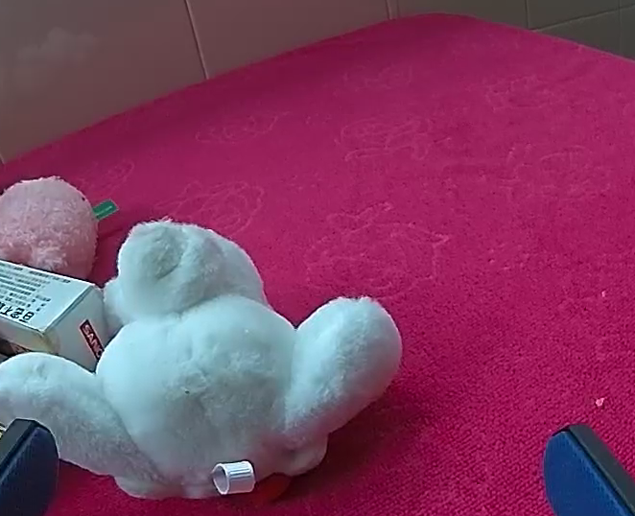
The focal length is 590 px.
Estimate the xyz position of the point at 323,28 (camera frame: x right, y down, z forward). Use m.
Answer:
(0.007, -0.211, 0.517)

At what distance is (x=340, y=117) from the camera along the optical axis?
1.234ft

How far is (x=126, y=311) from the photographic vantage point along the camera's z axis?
0.18 m

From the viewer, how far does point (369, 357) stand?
0.17 meters

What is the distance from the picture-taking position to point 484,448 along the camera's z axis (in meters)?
0.17

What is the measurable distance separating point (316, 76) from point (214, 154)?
0.419ft

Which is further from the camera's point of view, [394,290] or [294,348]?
[394,290]

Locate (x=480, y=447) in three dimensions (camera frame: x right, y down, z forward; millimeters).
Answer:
(49, 57, 168)

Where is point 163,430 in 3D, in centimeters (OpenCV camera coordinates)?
(-4.0, 4.5, 14.7)

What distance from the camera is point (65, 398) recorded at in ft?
0.49

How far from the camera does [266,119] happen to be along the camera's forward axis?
0.40m

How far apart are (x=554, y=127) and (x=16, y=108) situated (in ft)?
1.31

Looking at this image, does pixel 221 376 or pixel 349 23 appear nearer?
pixel 221 376

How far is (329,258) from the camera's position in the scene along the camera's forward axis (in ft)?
0.85

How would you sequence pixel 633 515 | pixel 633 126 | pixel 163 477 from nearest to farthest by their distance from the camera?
pixel 633 515
pixel 163 477
pixel 633 126

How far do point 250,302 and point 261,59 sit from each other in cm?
38.5

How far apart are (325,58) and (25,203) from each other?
300 millimetres

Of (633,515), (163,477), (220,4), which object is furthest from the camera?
(220,4)

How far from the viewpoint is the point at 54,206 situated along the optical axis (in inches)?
10.42

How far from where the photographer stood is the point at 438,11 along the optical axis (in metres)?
0.56

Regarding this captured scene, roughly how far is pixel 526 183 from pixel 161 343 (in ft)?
0.64

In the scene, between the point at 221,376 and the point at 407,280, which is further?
the point at 407,280

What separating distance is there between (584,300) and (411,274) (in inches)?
2.78
